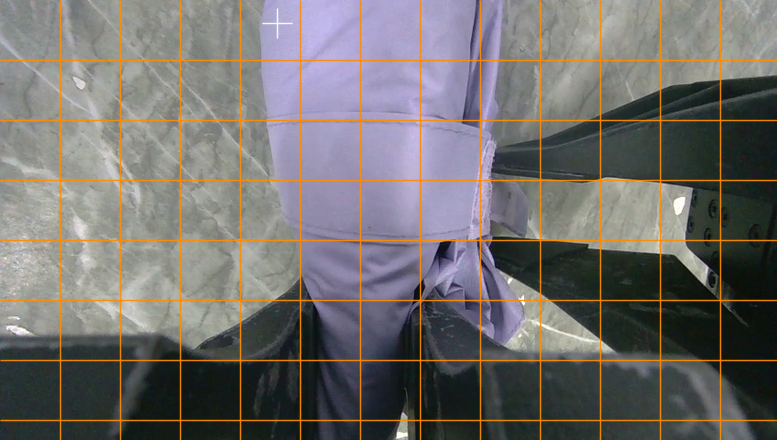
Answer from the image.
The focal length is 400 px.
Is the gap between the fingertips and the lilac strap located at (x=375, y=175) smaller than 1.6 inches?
No
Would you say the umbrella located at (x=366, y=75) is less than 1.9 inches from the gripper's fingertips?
No
